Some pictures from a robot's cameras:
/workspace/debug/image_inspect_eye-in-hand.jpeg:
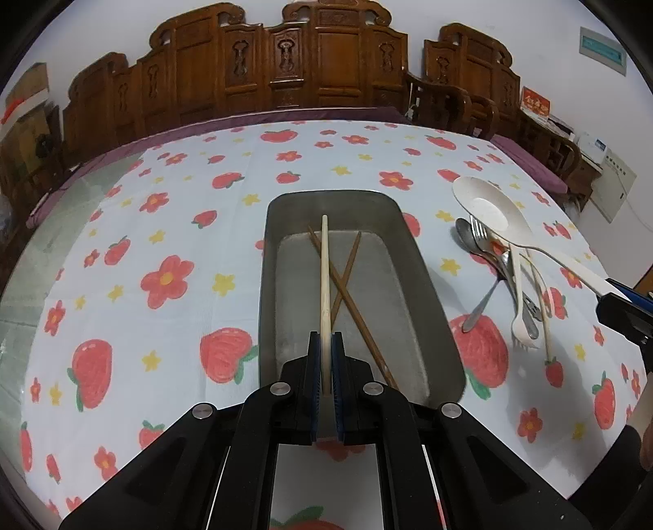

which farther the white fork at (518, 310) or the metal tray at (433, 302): The white fork
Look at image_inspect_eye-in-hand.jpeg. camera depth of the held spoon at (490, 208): 5.1 inches
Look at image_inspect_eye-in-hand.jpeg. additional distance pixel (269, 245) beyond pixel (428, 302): 1.4 inches
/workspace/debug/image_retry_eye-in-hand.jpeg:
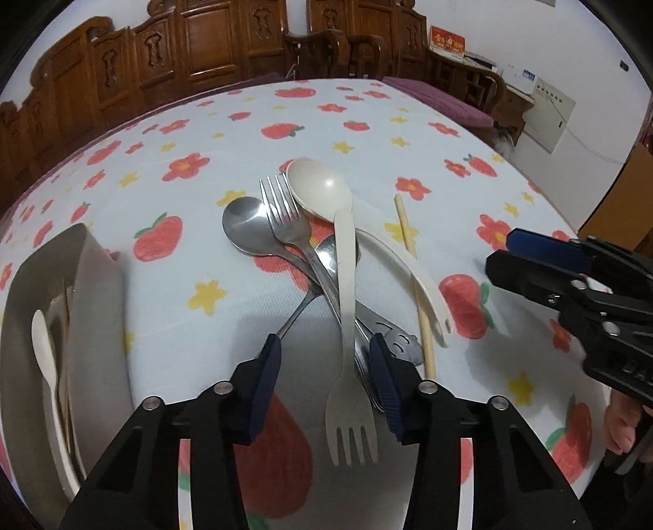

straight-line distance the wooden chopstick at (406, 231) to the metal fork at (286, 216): 3.6 inches
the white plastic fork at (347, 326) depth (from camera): 5.4 inches
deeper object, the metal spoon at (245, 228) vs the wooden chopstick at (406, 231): The wooden chopstick
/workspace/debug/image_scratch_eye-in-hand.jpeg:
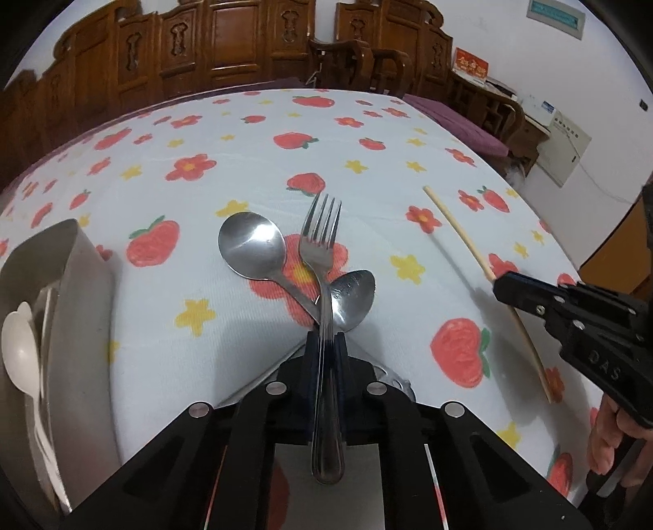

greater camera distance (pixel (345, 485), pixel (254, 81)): Pixel (254, 81)
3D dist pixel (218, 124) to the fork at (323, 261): 11.3 inches
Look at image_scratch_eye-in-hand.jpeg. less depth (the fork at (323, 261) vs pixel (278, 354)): Pixel (278, 354)
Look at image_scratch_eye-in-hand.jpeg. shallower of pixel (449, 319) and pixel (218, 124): Pixel (449, 319)
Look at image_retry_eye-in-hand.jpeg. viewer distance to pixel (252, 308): 5.7 inches
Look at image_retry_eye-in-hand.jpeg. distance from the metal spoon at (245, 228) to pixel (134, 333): 4.2 inches
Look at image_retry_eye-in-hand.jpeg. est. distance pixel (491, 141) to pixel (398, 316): 47.5 inches
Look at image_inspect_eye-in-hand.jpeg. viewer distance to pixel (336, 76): 35.8 inches
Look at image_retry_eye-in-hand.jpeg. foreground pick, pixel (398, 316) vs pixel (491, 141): Pixel (398, 316)
